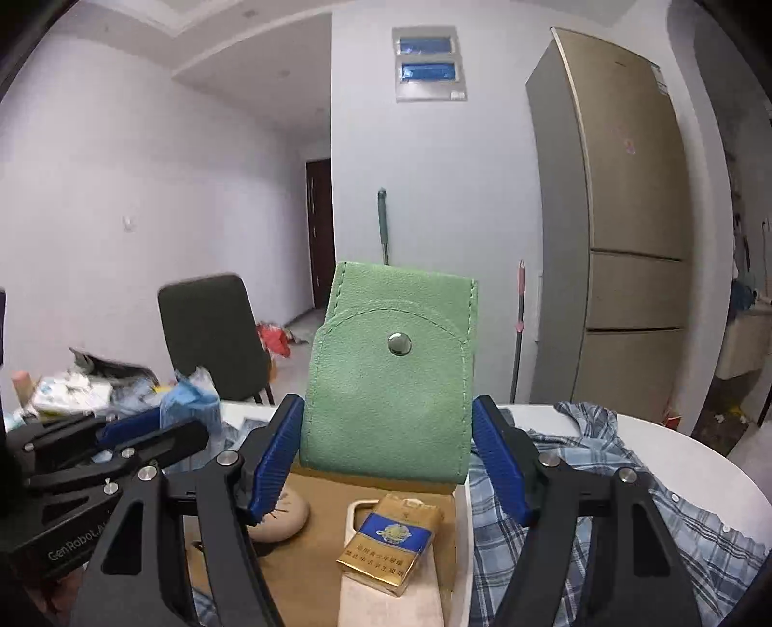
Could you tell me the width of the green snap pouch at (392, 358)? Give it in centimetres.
6.7 centimetres
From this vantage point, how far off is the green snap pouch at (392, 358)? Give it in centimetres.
12.1 centimetres
